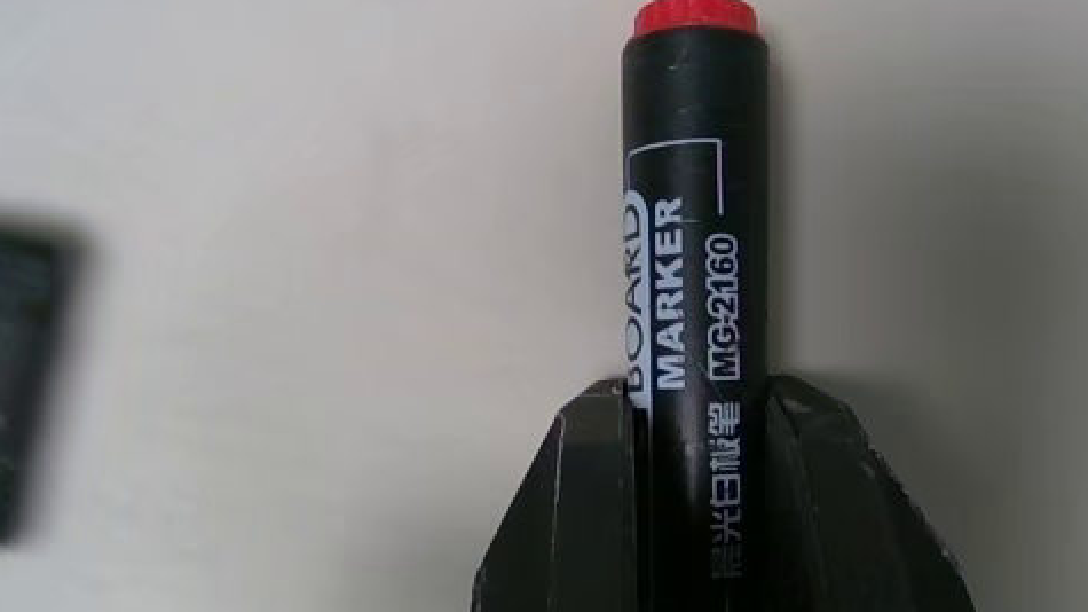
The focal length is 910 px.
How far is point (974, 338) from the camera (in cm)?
13.0
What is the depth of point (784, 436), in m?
0.108
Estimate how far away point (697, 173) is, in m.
0.112
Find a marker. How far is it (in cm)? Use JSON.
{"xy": [695, 60], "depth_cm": 11.4}
